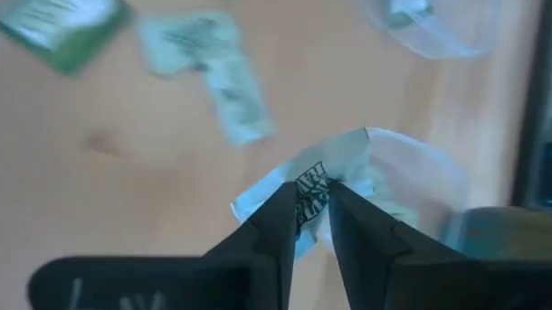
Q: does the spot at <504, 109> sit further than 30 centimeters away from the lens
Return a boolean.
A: true
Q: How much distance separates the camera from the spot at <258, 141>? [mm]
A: ~212 millimeters
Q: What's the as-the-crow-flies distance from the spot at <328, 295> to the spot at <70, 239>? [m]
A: ~0.193 meters
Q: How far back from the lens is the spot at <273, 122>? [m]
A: ~0.218 meters
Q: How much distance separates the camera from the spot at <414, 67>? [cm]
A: ~29.3 centimeters
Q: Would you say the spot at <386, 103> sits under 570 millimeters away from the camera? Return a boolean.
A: true
